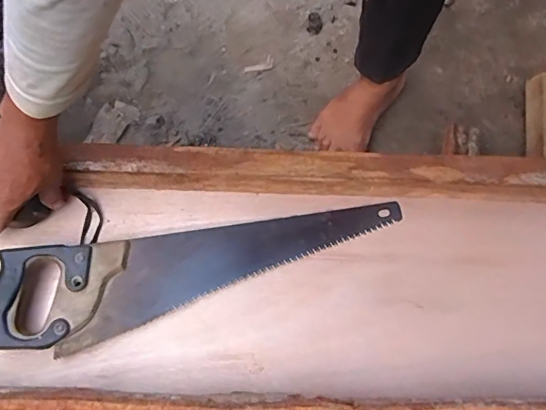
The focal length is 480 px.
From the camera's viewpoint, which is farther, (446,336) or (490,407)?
(446,336)

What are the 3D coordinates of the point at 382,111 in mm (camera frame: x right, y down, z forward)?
(187, -158, 837)

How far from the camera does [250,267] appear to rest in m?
0.576

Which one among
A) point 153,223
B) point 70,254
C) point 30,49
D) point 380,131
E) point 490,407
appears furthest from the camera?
point 380,131

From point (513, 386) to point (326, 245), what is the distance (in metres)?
0.264

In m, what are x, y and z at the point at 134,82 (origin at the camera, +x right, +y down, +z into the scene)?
(-0.250, -0.218, 0.866)

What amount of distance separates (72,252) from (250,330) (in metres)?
0.226

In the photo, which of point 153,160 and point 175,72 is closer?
point 153,160

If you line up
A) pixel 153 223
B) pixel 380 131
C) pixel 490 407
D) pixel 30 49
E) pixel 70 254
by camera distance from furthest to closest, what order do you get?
pixel 380 131 > pixel 153 223 > pixel 70 254 > pixel 490 407 > pixel 30 49

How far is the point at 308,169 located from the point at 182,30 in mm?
489

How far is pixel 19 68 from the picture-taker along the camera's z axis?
0.396 metres

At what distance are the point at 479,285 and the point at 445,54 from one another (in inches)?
19.45

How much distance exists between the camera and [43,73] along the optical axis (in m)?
0.391

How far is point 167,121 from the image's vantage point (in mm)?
843

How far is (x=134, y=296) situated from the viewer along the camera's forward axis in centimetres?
55.1

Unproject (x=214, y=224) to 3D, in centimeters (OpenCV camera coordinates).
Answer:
(-7.6, 2.6, 60.5)

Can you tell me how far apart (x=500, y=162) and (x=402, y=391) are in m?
0.298

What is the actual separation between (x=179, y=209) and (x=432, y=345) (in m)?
0.350

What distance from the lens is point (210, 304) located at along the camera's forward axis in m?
0.576

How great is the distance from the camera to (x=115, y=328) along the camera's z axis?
0.539m

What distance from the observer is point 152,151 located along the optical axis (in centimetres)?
56.6

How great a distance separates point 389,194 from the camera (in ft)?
1.982

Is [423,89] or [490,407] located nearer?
[490,407]
